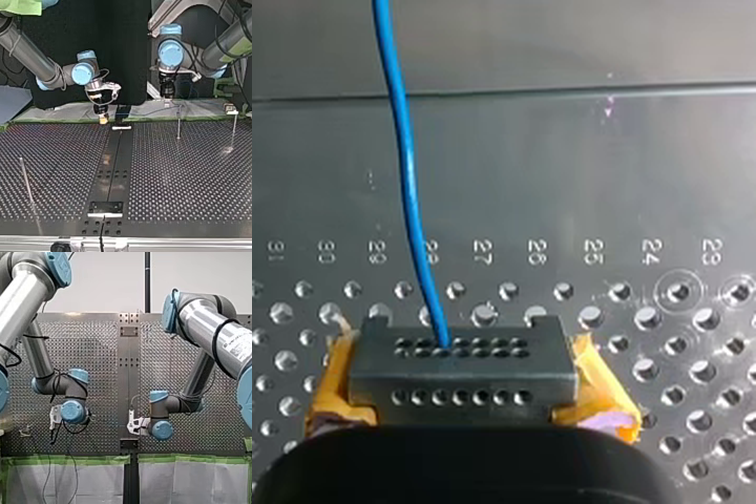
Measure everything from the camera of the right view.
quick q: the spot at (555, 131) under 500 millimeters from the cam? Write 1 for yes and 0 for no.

1

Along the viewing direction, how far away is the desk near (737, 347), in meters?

About 0.237 meters

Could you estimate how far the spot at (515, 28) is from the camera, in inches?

About 8.5 inches

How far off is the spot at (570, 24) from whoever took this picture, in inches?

About 8.5 inches

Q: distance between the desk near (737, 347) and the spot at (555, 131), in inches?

About 4.0 inches

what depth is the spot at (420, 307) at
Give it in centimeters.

About 24.0 centimeters

